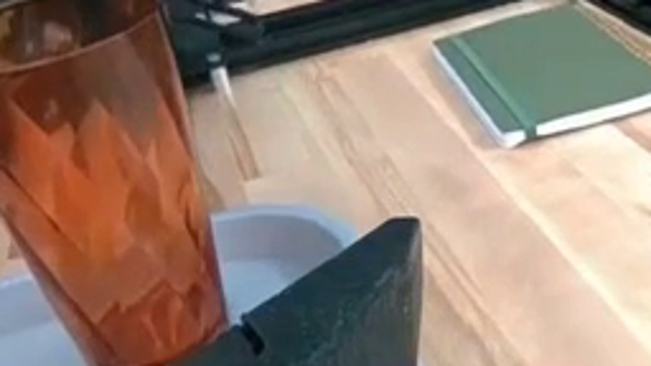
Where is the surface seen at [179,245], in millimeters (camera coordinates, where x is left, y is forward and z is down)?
(57, 368, 25)

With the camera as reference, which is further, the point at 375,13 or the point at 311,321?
the point at 375,13

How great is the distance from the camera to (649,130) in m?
0.483

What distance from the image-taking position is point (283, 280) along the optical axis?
1.439 feet

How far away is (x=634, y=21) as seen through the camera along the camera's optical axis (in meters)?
0.616

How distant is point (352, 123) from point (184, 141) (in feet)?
0.748

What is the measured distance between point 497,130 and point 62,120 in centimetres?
27.4

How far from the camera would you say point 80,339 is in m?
0.389

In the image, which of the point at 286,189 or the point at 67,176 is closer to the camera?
the point at 67,176

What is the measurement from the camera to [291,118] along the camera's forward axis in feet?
1.966

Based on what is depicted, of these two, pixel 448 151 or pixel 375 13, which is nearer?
pixel 448 151

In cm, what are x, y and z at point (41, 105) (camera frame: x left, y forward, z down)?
(9.5, 31.6, -2.8)

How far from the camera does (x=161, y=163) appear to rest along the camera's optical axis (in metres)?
0.348

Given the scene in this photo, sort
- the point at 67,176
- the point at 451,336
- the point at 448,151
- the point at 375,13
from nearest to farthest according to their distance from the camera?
the point at 67,176, the point at 451,336, the point at 448,151, the point at 375,13

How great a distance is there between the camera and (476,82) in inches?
22.48

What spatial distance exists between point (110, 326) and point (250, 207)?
0.110 meters

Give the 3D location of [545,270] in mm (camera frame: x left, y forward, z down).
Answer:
(-106, 396, 43)

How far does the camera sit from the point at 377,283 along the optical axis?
8.5cm

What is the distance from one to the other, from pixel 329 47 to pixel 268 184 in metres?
0.206

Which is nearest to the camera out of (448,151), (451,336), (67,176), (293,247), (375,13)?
(67,176)

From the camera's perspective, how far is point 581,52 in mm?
577

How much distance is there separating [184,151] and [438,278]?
0.451 feet
